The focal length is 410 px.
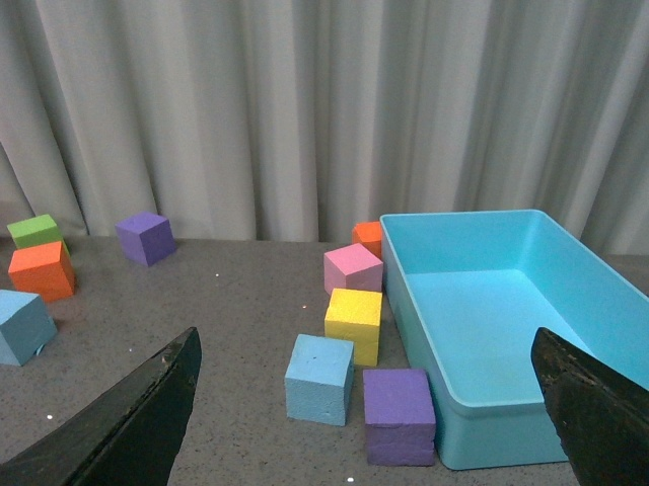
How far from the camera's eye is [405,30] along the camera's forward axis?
1.934ft

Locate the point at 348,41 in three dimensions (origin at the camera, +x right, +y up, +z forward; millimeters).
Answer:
(34, 304, 589)

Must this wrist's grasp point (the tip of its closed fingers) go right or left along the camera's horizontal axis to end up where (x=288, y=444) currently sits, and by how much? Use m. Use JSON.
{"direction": "left", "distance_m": 0.043}

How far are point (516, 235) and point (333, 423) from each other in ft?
1.30

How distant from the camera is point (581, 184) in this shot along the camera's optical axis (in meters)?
0.65

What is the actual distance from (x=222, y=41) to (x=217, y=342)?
0.42 metres

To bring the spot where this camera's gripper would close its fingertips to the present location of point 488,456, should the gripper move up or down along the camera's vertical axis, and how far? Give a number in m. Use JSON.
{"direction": "down", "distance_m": 0.156}

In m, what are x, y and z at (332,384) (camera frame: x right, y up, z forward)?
(0.006, -0.127, 0.374)

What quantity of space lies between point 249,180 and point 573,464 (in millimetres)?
652

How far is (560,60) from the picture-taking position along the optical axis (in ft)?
1.80

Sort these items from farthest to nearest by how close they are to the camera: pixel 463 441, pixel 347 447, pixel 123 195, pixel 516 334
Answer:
1. pixel 123 195
2. pixel 516 334
3. pixel 347 447
4. pixel 463 441

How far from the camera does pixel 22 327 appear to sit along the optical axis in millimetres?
466

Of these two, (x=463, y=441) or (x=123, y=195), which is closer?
(x=463, y=441)

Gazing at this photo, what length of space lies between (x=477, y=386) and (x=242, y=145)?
1.595ft

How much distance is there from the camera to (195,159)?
656mm

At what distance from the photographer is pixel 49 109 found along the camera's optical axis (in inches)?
25.31

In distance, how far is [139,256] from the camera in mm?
651

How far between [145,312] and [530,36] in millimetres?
670

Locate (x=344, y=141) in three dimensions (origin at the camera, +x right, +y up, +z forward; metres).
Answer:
(0.032, 0.177, 0.670)

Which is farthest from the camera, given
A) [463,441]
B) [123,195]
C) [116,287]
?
[123,195]

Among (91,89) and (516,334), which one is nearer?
(516,334)

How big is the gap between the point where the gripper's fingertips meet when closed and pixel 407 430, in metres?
0.28

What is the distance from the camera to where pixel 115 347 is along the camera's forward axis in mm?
492

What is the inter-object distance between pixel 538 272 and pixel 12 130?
2.709 ft

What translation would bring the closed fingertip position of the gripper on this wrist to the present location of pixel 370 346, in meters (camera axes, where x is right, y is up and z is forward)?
(0.043, -0.088, 0.351)

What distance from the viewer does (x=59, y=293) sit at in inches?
22.68
